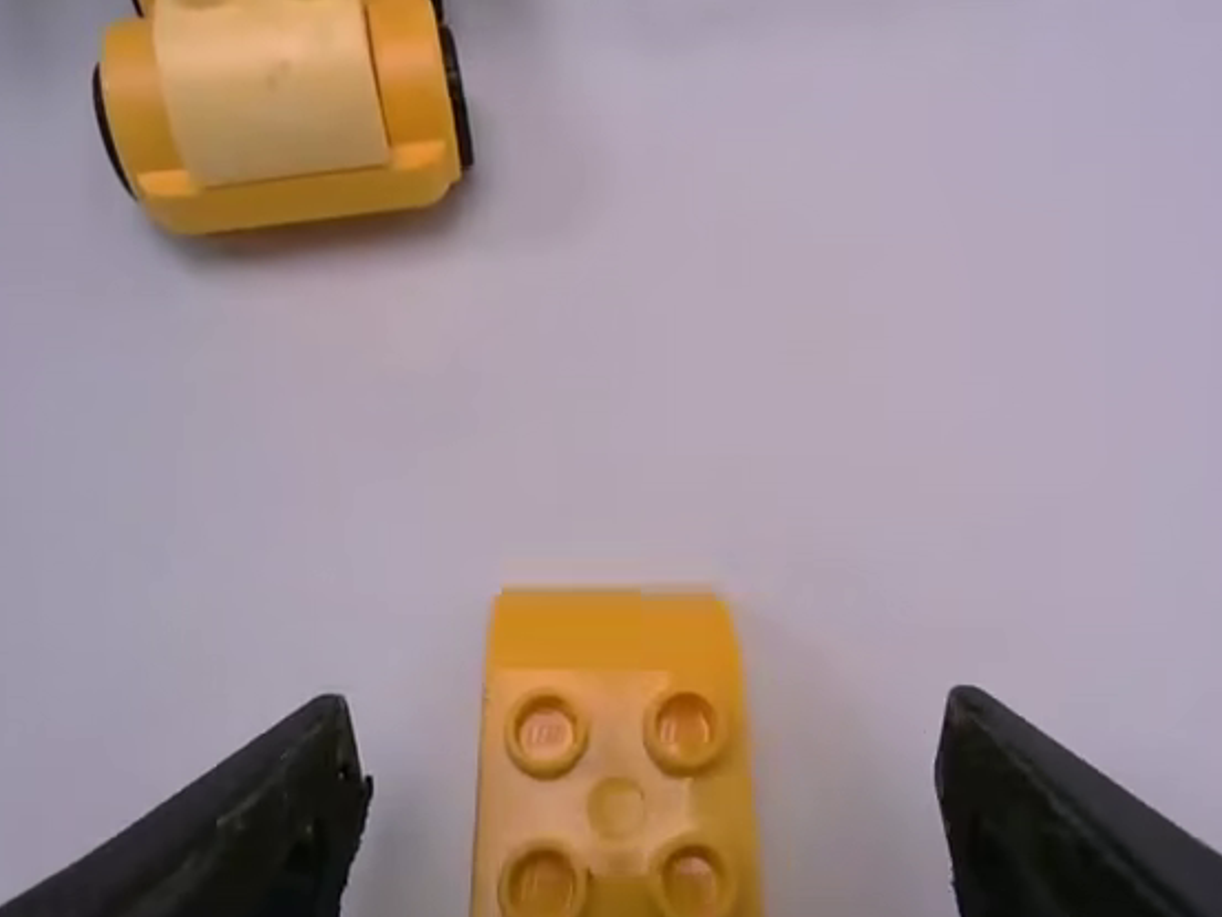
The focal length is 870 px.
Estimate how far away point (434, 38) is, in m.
0.148
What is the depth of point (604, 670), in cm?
10.3
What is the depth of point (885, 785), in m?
0.120
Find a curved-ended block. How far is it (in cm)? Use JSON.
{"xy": [615, 772], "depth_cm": 9.6}
